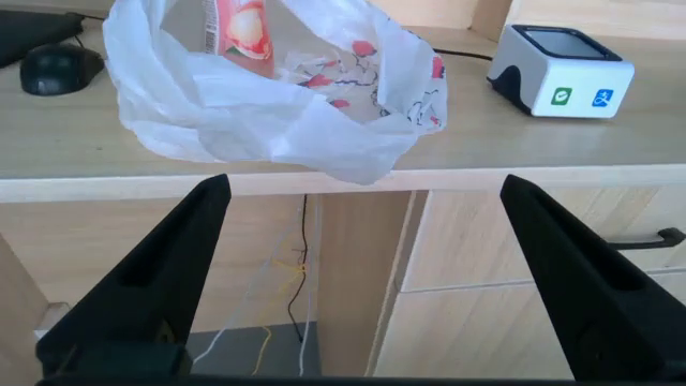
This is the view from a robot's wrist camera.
1. How far is it from pixel (97,370) over to pixel (535,102) in centimeters? Roughly is fine.
38 cm
2. Depth estimate for pixel (535,102), please. I need it in centimeters. Roughly is fine.
34 cm
3. For this image, determine the depth of pixel (664,93). I need it in centimeters. Roughly is fine.
42 cm
4. At what distance from the camera does pixel (274,347) appear in centimeters? Roughly is fine.
104 cm
5. Estimate depth: pixel (467,99). I need it in centimeters. Roughly is fine.
37 cm
6. Depth-wise, how much farther is pixel (557,255) than pixel (97,370) in centimeters? Roughly is fine.
4 cm
7. I'm wondering how far pixel (557,255) is from pixel (467,99). I need it in centimeters. Roughly is fine.
31 cm
8. Say the depth of pixel (255,308). I need it in centimeters. Roughly is fine.
103 cm
